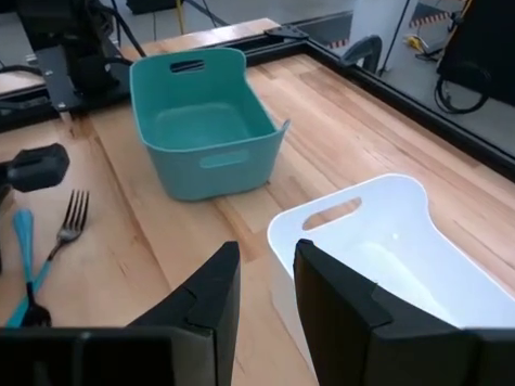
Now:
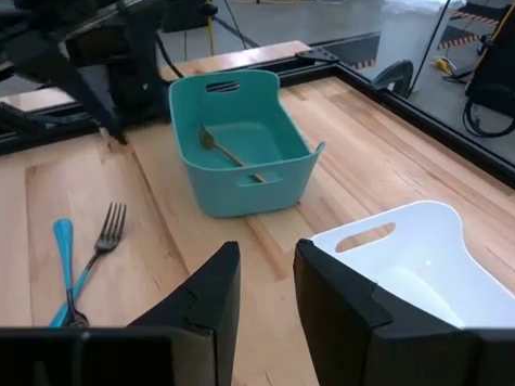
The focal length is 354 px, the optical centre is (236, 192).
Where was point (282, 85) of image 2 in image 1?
[250, 63]
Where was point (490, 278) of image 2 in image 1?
[454, 248]
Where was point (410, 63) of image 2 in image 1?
[378, 38]
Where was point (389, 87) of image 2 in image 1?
[359, 63]
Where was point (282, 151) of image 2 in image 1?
[249, 130]
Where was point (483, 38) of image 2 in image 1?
[452, 15]
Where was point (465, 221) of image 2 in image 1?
[433, 195]
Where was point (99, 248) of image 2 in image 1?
[61, 238]
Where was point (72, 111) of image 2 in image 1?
[31, 96]
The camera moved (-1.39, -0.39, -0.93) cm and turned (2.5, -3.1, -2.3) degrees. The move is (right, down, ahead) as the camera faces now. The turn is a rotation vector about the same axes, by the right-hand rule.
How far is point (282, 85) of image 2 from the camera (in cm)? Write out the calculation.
Same point in image 1: (250, 63)
Lens distortion: small
Without the rotation = (250, 63) rotated by (-2.5, 3.1, 2.3) degrees = (274, 81)
Disparity in x = 274 − 282 = -8 px, too small to triangulate
Depth ≈ 61.2 cm
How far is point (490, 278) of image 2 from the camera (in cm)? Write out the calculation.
Same point in image 1: (454, 248)
Lens distortion: small
Without the rotation = (454, 248) rotated by (-2.5, 3.1, 2.3) degrees = (481, 276)
Disparity in x = 481 − 490 = -9 px, too small to triangulate
Depth ≈ 26.1 cm
